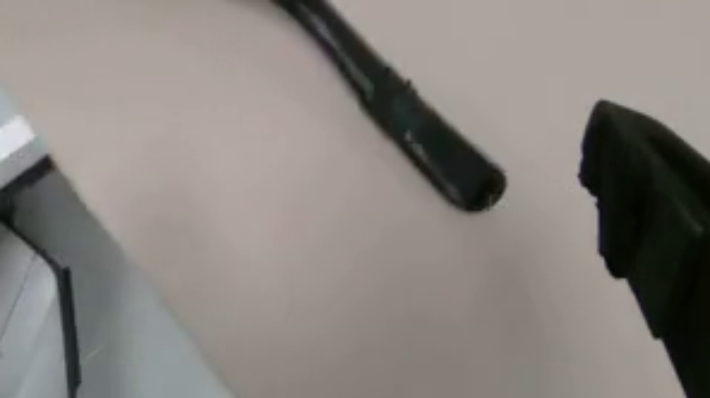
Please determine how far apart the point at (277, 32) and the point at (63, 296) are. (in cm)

58.1cm

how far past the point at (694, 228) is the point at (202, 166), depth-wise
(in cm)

10.7cm

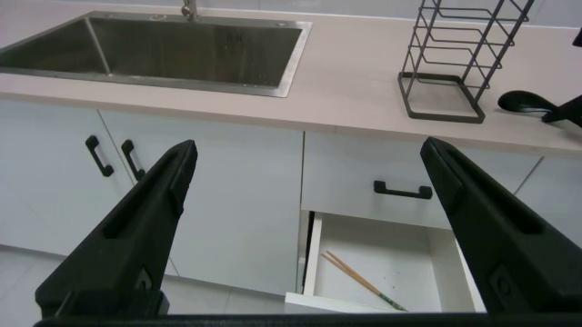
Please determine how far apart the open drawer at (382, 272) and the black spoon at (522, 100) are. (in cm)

45.2cm

